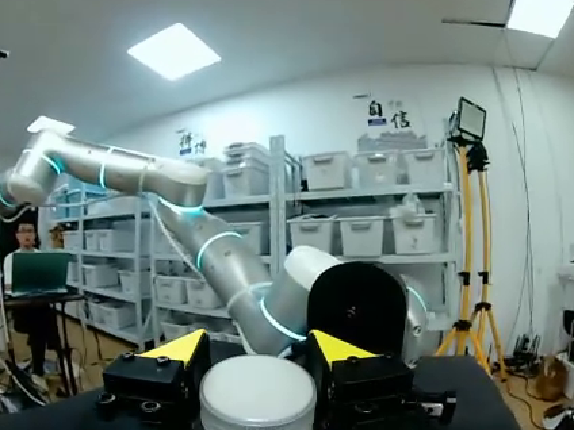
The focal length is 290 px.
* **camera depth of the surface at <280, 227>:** 71.3 inches
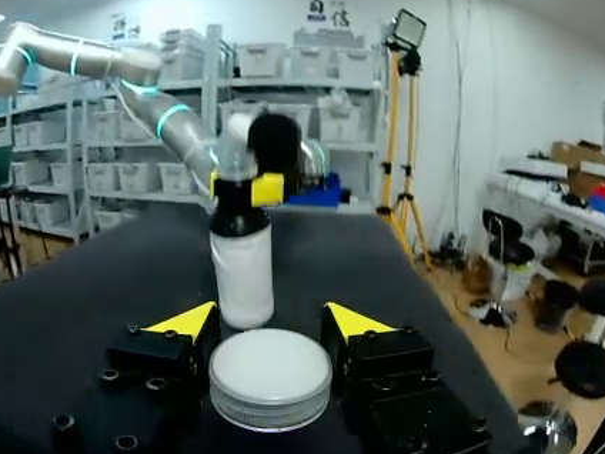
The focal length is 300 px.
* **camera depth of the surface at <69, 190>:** 74.7 inches
